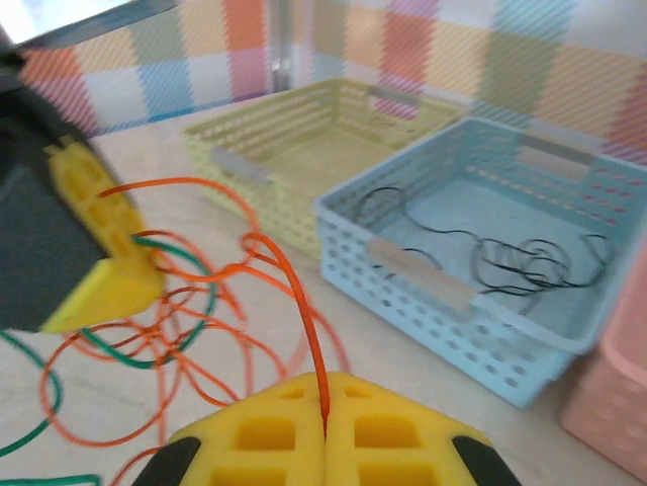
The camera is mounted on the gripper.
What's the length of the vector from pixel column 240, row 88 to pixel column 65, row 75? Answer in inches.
approximately 12.4 in
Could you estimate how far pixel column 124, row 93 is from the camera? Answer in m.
approximately 0.662 m
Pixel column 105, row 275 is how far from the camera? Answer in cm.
approximately 12.4 cm
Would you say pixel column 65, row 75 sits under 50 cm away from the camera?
no
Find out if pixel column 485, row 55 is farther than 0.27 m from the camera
yes
